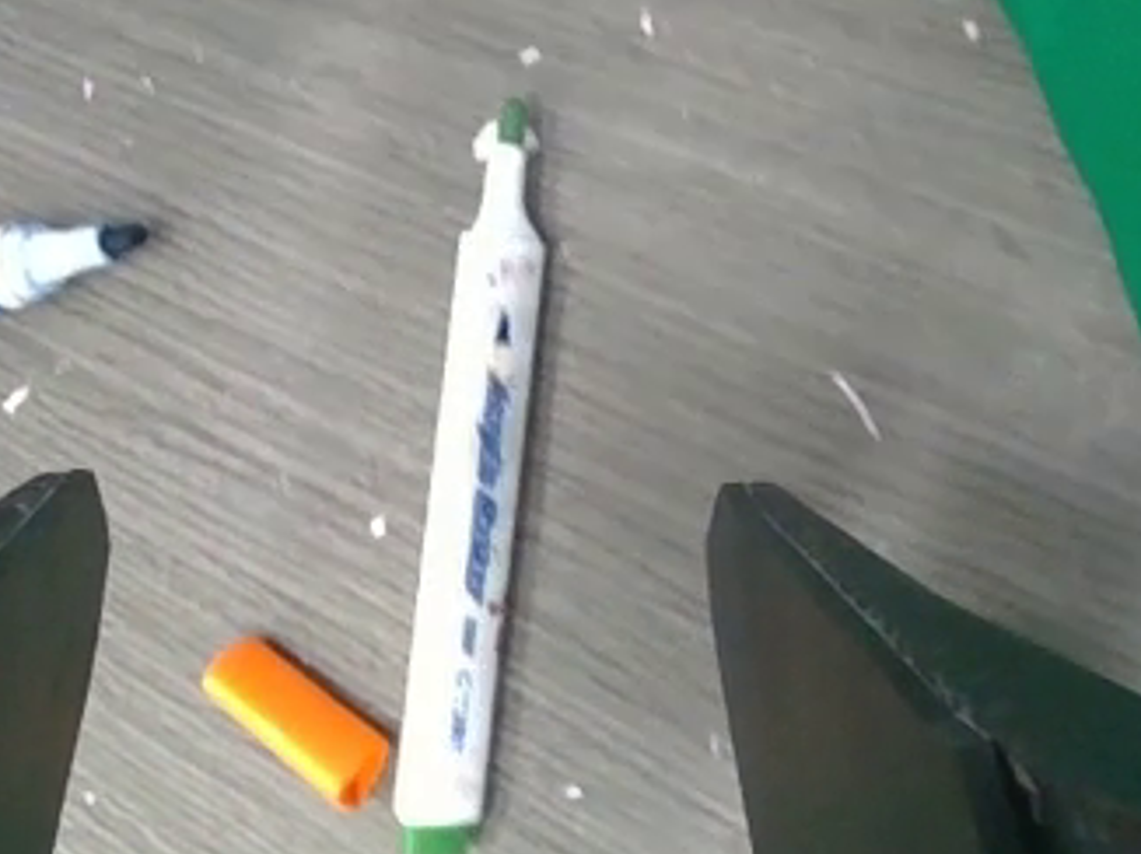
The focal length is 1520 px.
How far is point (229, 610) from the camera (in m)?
0.25
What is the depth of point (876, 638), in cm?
9.9
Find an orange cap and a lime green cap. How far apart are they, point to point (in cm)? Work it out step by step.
Orange cap: at (264, 691), depth ≈ 23.6 cm
Lime green cap: at (439, 841), depth ≈ 22.4 cm
Difference in the image plane ≈ 3.3 cm
Depth difference = 23.6 - 22.4 = 1.2 cm
Distance = √(difference in the image plane² + depth difference²) = √(3.3² + 1.2²) = 3.5 cm
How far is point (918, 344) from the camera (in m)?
0.20
